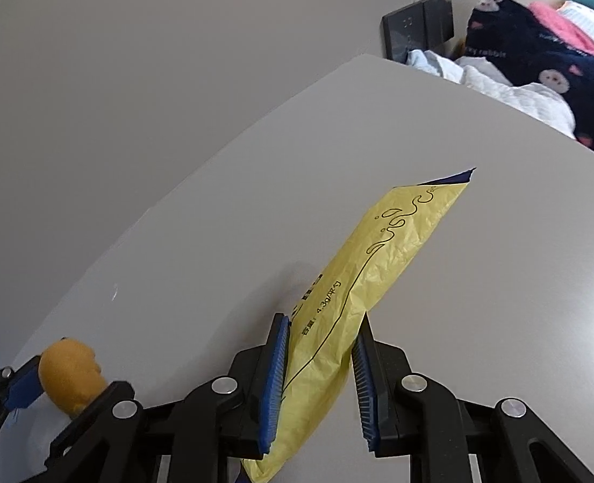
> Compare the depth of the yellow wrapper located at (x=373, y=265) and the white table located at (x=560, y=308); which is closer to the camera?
yellow wrapper
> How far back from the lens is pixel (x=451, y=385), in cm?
16.0
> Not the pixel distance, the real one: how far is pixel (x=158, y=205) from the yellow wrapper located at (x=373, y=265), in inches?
10.2
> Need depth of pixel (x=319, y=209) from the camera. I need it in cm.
25.1
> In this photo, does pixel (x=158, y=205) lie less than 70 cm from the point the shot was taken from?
Yes.
